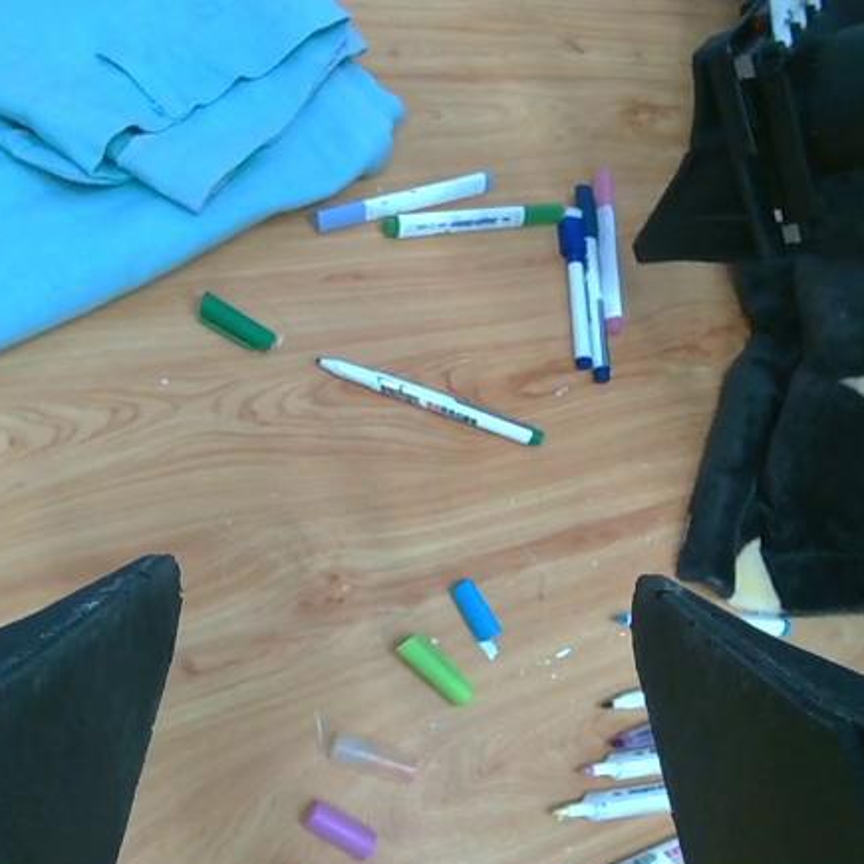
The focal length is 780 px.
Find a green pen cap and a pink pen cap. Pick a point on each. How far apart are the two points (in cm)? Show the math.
Green pen cap: at (418, 650), depth ≈ 36.6 cm
Pink pen cap: at (328, 823), depth ≈ 33.0 cm
Difference across the image ≈ 7.7 cm
Depth difference = 36.6 - 33.0 = 3.6 cm
Distance = sqrt(difference across the image^2 + depth difference^2) = sqrt(7.7^2 + 3.6^2) = 8.5 cm
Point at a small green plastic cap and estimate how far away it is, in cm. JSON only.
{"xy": [537, 213], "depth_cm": 48.5}
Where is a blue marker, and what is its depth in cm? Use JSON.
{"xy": [584, 199], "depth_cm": 50.1}
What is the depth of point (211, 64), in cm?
41.2
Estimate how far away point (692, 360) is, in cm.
49.7
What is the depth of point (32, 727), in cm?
9.3
